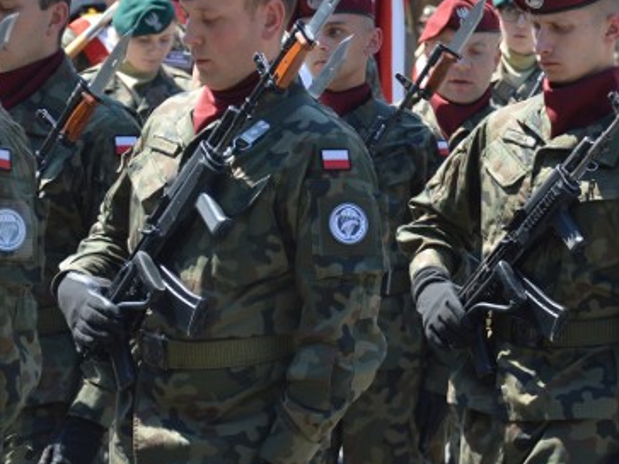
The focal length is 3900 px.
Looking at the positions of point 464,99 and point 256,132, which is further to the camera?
point 464,99

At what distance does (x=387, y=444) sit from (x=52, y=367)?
6.44 ft

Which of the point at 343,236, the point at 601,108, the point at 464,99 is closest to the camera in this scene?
the point at 343,236

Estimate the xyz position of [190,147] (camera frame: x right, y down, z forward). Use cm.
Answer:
(-29, -20, 946)

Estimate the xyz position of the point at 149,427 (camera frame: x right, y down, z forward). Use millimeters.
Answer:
(-372, 453, 9080)

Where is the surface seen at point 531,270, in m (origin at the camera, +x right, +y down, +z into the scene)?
(0.60, 0.10, 10.54)

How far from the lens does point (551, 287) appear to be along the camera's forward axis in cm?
1043

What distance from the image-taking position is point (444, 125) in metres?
15.8

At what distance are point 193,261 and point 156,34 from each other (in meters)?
7.81

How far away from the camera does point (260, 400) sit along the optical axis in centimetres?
899

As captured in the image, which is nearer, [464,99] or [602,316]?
[602,316]

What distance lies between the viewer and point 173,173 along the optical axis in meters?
9.49

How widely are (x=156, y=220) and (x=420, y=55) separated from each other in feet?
32.6

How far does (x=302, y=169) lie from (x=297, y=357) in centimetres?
52

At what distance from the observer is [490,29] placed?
1544 centimetres

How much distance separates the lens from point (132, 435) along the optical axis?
30.1ft

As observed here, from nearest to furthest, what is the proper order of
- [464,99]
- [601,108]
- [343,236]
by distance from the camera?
1. [343,236]
2. [601,108]
3. [464,99]

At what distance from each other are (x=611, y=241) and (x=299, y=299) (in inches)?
60.4

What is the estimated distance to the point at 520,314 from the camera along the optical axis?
10.5m

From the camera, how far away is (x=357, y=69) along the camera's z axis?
13.8 meters

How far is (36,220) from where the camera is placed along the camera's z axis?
8.72m

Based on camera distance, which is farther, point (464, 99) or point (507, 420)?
point (464, 99)

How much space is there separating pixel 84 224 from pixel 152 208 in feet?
8.06
